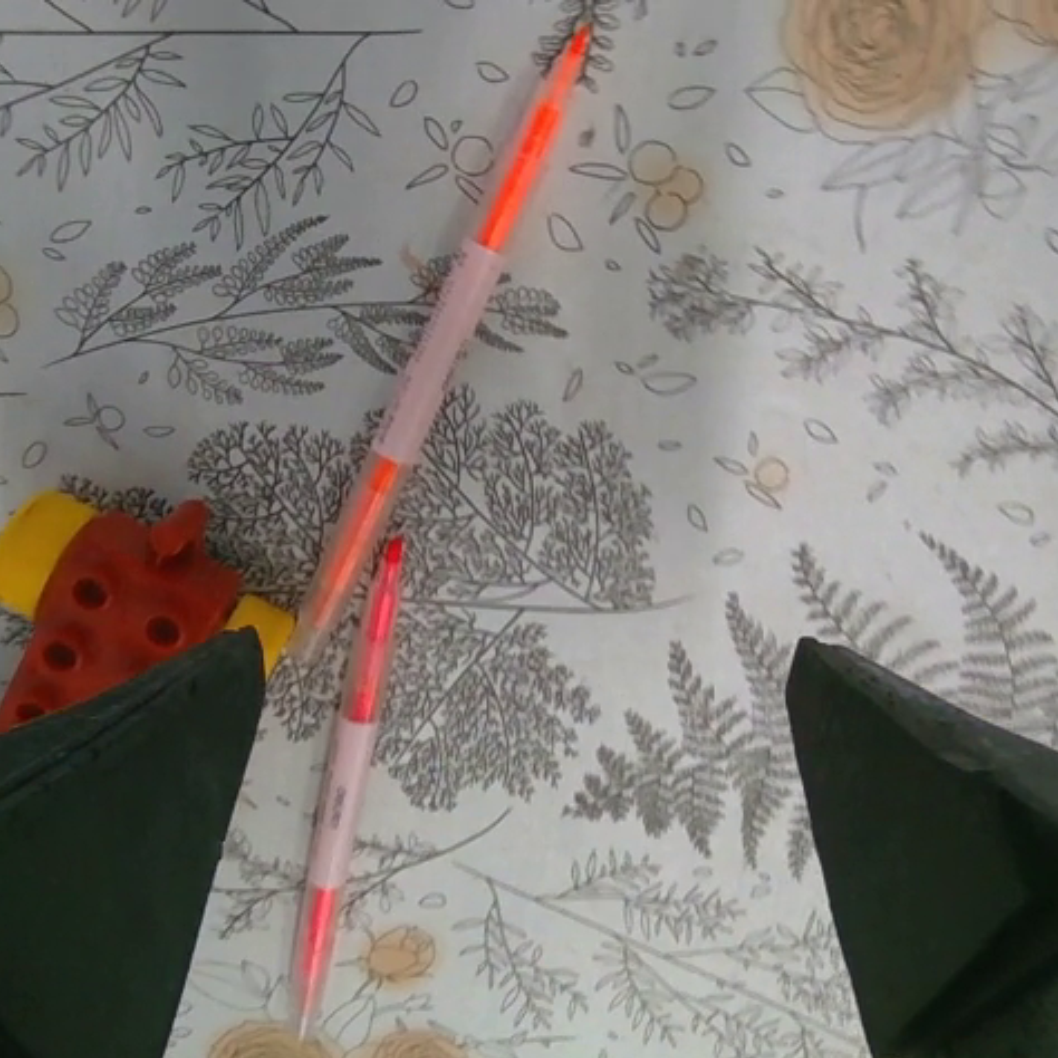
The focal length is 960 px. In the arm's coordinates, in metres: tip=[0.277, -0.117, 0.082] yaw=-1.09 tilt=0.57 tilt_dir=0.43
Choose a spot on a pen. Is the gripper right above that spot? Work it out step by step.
Pen: pixel (351, 746)
Going straight down, the gripper lands at: (511, 530)
Offset right in the image ≈ -0.039 m
Offset up in the image ≈ -0.051 m
Image right, in the arm's axes = (cos(yaw), sin(yaw)) = (cos(-1.09), sin(-1.09)) = (0.462, -0.887)
Image up, in the arm's axes = (-sin(yaw), cos(yaw)) = (0.887, 0.462)
Move = offset right × image right + offset up × image up = -0.039 × (0.462, -0.887) + (-0.051) × (0.887, 0.462) = (-0.063, 0.011) m
Target = tip + move = (0.277, -0.117) + (-0.063, 0.011) = (0.214, -0.106) m
Distance to move = √((-0.063)² + 0.011²) = 0.064 m
Lined up (within 0.02 m)? 0.064 ≥ 0.02, so no
